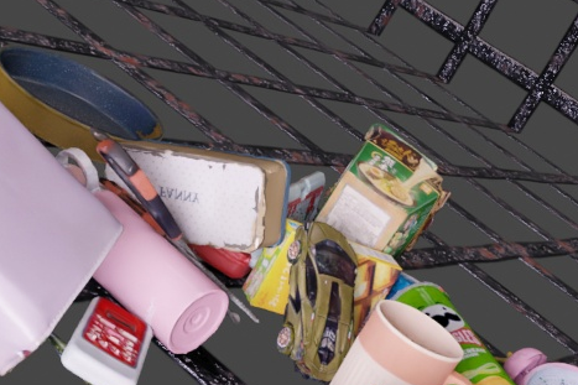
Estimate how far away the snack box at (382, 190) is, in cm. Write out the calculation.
Edge pixels: (412, 145), (352, 243)
Actual size ≈ 12.1 cm
Apparent size = √((412 - 352)² + (243 - 145)²) = 115 px
Focal length ≈ 1140 px
Distance = focal length × actual size / apparent size = 1140 × 12.1 / 115 = 119.9 cm
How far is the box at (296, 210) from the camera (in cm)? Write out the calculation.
Edge pixels: (195, 255), (326, 176)
Actual size ≈ 16.1 cm
Apparent size = √((326 - 195)² + (255 - 176)²) = 153 px
Distance = focal length × actual size / apparent size = 1140 × 16.1 / 153 = 120.0 cm
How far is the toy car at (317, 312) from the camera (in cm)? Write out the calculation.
Edge pixels: (336, 230), (308, 377)
Actual size ≈ 13.7 cm
Apparent size = √((336 - 308)² + (377 - 230)²) = 150 px
Distance = focal length × actual size / apparent size = 1140 × 13.7 / 150 = 104.1 cm
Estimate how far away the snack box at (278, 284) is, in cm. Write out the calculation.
Edge pixels: (256, 252), (373, 304)
Actual size ≈ 12.7 cm
Apparent size = √((373 - 256)² + (304 - 252)²) = 128 px
Distance = focal length × actual size / apparent size = 1140 × 12.7 / 128 = 113.1 cm
